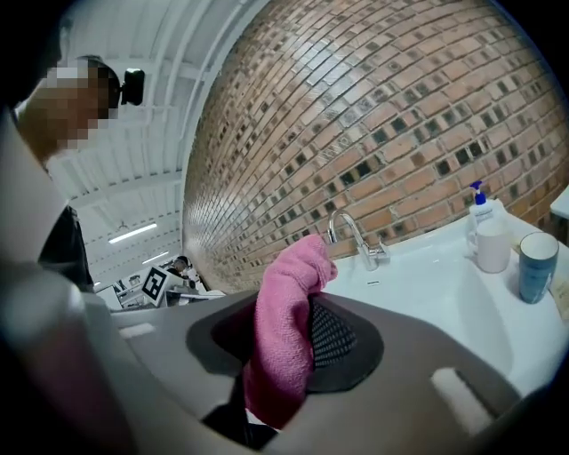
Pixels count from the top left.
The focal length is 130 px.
nearer the camera, the spot at pixel (x=397, y=254) or the spot at pixel (x=319, y=300) ... The spot at pixel (x=319, y=300).
depth at the spot at pixel (x=242, y=131) ... 28 inches.
the spot at pixel (x=224, y=219) camera depth ... 47 inches.
